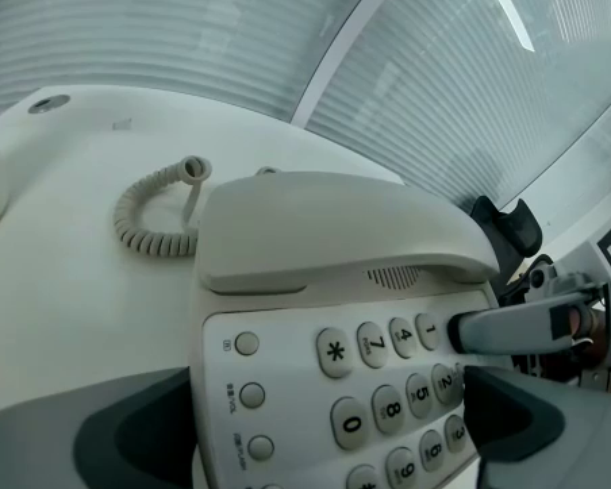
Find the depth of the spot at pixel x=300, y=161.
30.1 cm.
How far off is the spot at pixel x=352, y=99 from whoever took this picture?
39.9 cm.
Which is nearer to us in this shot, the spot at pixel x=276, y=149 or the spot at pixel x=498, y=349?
The spot at pixel x=498, y=349.
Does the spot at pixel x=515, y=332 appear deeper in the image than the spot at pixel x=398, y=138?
No.
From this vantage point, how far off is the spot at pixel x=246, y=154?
25.6 cm.
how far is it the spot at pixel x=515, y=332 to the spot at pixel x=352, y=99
49.4 cm.
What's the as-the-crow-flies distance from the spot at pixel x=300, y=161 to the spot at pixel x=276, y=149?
3.9 cm.
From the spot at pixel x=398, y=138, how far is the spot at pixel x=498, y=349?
55.2 cm.
